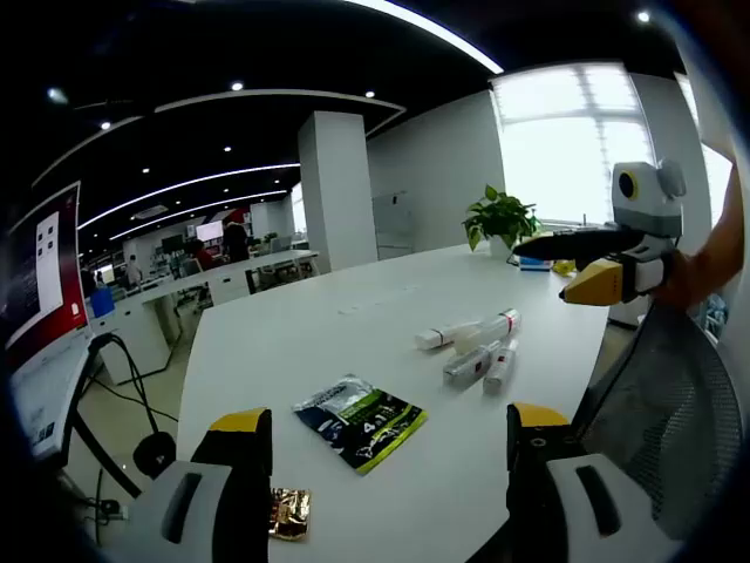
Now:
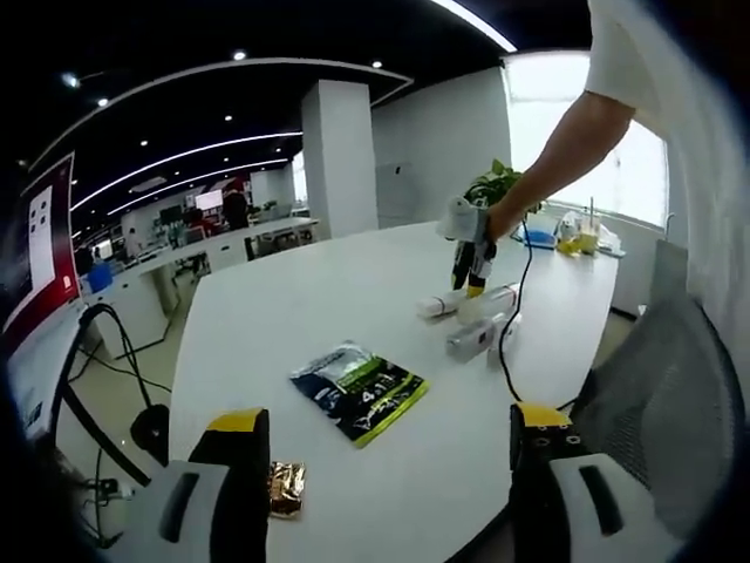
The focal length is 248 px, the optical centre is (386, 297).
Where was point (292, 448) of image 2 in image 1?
[297, 475]
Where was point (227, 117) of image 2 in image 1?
[227, 148]
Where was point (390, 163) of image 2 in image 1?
[387, 193]
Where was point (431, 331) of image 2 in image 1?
[430, 362]
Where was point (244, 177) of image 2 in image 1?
[244, 209]
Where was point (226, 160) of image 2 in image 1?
[226, 190]
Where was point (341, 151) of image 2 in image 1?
[338, 183]
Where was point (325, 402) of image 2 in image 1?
[328, 433]
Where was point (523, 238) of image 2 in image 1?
[519, 262]
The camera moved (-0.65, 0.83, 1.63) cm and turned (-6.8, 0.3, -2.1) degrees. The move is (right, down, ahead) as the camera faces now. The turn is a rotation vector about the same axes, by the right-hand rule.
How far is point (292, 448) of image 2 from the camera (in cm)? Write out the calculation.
Same point in image 1: (297, 475)
Lens distortion: too large to triangulate
Depth ≈ 21.0 cm
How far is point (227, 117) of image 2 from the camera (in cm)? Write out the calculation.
Same point in image 1: (227, 148)
Lens distortion: too large to triangulate
Depth ≈ 243.9 cm
